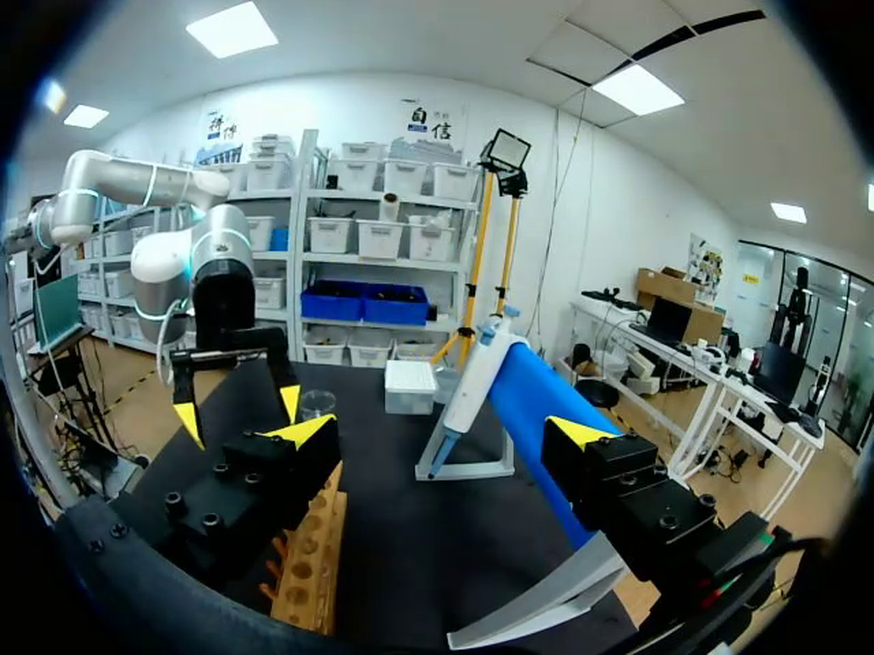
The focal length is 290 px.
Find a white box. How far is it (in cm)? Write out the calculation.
Pixel: (411, 385)
Edges: (385, 387), (436, 387)
Size in the image = 436 - 385 = 51 px
Physical size ~ 10.2 cm
Distance = focal length * physical size / size in the image = 290 * 10.2 / 51 = 58.0 cm
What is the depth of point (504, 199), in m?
2.264
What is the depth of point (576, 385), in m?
1.675
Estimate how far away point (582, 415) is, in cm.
16.5
